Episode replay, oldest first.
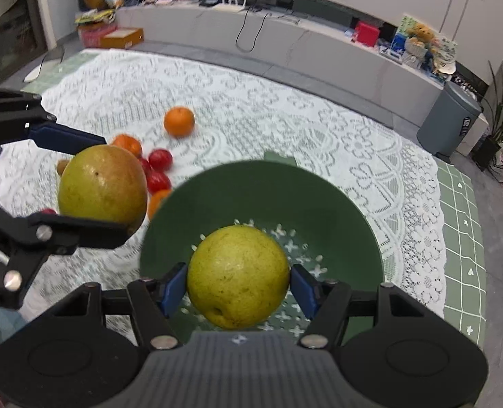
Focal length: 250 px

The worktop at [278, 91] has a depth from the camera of forty-seven centimetres.
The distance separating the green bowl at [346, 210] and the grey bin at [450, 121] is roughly one hundred twenty-six centimetres.
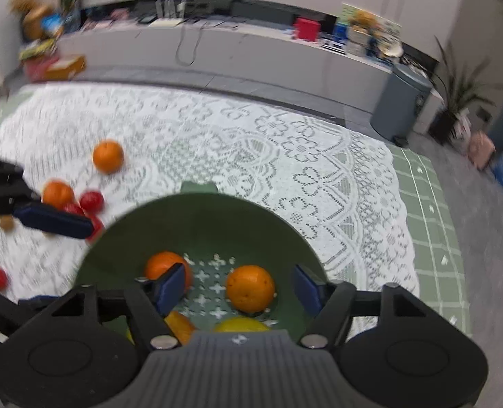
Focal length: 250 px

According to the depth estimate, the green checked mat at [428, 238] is thirty-two centimetres from the camera.
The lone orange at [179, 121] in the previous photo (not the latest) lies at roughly thirty-four centimetres from the camera.
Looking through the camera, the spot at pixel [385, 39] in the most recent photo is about one hundred fourteen centimetres away.
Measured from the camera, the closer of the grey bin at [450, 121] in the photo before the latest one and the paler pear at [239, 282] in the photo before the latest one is the paler pear.
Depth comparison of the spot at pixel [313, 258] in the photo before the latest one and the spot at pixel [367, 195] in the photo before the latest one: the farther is the spot at pixel [367, 195] in the photo before the latest one.
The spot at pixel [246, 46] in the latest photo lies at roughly one hundred twenty-five centimetres from the camera.
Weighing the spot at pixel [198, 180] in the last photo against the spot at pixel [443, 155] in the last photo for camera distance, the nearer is the spot at pixel [198, 180] in the last photo.
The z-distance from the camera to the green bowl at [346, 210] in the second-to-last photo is twenty-two centimetres.
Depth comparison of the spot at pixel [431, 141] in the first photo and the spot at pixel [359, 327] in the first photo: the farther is the spot at pixel [431, 141] in the first photo.
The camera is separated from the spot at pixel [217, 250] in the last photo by twenty-five centimetres.
